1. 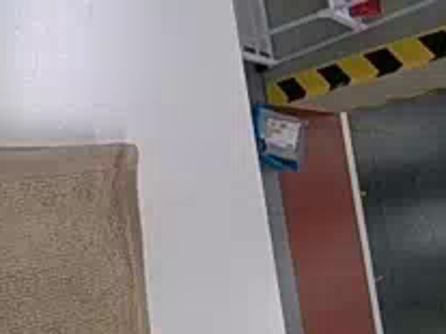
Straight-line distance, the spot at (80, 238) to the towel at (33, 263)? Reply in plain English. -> The distance is about 3.3 cm.
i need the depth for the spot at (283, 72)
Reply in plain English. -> It's about 212.1 cm away.
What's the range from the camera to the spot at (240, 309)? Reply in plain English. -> Roughly 37.1 cm from the viewpoint.
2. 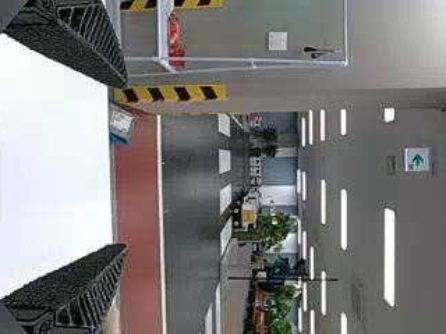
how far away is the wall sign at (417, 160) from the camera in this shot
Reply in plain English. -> Approximately 273.5 cm.
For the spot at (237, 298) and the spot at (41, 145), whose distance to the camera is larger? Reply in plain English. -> The spot at (237, 298) is the more distant one.
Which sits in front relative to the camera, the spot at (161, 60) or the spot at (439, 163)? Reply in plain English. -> The spot at (161, 60), by the look of it.
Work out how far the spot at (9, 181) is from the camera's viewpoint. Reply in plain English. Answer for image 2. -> 35.9 cm from the camera.
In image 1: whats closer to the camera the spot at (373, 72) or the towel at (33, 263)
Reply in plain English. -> The towel at (33, 263) sits closer.
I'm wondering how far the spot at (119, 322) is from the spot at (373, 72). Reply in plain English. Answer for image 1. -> ~186.3 cm
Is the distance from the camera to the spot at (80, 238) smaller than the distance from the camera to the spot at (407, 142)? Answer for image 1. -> Yes
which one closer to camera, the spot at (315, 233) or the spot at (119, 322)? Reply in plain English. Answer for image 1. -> That's the spot at (119, 322).
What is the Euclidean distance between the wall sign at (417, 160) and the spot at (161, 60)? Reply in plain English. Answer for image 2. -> About 248.1 cm apart.
